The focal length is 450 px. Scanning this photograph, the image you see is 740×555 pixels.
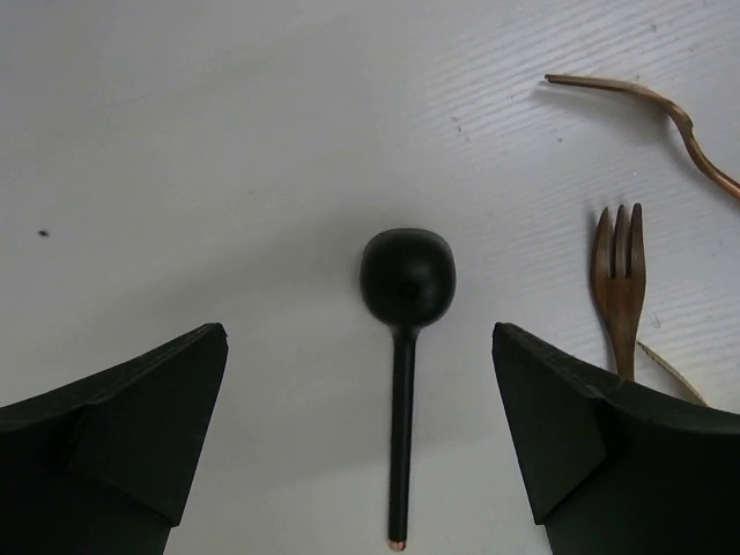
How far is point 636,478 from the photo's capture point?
0.225ft

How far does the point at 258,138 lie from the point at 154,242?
0.07 metres

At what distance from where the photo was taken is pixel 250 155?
0.692 ft

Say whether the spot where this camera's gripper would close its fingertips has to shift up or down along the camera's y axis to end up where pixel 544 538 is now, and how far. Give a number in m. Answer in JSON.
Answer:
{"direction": "down", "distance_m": 0.044}

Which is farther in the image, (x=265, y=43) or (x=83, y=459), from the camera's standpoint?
(x=265, y=43)

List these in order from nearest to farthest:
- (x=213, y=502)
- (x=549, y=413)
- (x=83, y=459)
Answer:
(x=83, y=459)
(x=549, y=413)
(x=213, y=502)

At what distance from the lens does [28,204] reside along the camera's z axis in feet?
0.74

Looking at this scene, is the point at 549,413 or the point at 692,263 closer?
the point at 549,413

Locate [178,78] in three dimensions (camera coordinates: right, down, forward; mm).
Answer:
(-89, -94, 205)

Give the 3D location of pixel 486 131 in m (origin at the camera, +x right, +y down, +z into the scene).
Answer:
(0.050, -0.068, 0.201)

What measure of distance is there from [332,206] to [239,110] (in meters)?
0.06

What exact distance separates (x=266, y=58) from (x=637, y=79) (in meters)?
0.16

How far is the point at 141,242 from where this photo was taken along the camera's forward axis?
224 millimetres

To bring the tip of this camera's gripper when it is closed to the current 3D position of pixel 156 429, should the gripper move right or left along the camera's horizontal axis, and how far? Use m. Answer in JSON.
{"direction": "left", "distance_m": 0.045}

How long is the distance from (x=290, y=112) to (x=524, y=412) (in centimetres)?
16.1

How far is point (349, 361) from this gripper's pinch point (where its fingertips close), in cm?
8.4

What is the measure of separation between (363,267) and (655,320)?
5.55 inches

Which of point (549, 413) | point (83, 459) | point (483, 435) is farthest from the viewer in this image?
point (483, 435)

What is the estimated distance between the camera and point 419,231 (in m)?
0.20

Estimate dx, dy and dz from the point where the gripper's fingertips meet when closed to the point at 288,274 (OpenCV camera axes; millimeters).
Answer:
(-36, -21, 73)

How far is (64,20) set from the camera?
0.20 metres

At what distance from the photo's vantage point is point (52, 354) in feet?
0.80

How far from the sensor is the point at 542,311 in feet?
0.71

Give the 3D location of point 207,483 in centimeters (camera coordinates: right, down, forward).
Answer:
(-9.4, 11.3, 25.3)

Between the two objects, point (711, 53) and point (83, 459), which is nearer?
point (83, 459)

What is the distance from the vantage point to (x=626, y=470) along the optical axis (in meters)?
0.07

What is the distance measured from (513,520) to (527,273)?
0.450ft
